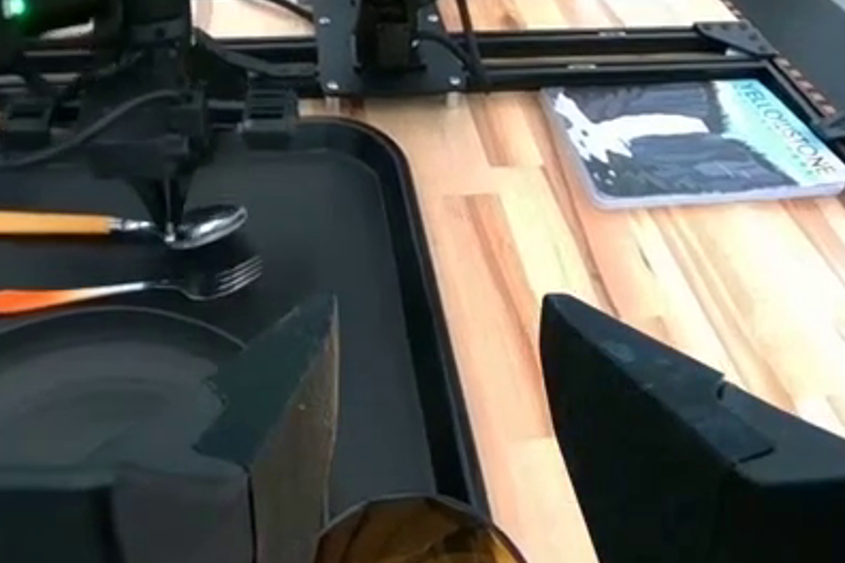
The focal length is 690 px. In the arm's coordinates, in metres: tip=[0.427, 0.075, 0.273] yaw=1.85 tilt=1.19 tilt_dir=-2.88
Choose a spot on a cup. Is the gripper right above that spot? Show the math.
Cup: pixel (421, 544)
Spot straight below the gripper: below the image
Error right in the image ≈ 0.012 m
Error up in the image ≈ 0.040 m
Image right, in the arm's axes = (cos(yaw), sin(yaw)) = (cos(1.85), sin(1.85)) = (-0.276, 0.961)
Image up, in the arm's axes = (-sin(yaw), cos(yaw)) = (-0.961, -0.276)
Move = error right × image right + error up × image up = 0.012 × (-0.276, 0.961) + 0.040 × (-0.961, -0.276) = (-0.042, 0.000) m
New position = tip + move = (0.427, 0.075) + (-0.042, 0.000) = (0.385, 0.075) m
Length of the move = √((-0.042)² + 0.000²) = 0.042 m
Lined up (within 0.02 m)? 0.042 ≥ 0.02, so no
